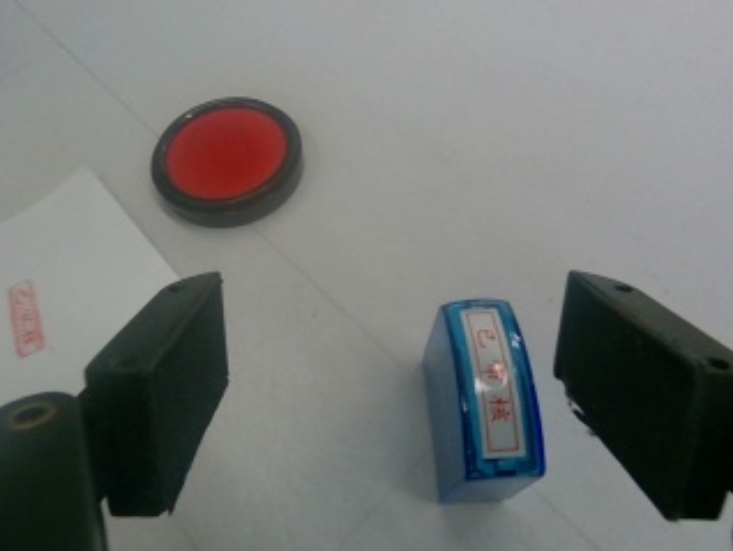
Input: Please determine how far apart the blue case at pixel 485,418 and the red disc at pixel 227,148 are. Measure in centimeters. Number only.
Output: 17
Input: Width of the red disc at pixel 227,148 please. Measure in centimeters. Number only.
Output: 5
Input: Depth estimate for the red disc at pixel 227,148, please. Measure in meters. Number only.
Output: 0.23
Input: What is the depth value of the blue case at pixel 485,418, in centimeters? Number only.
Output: 12
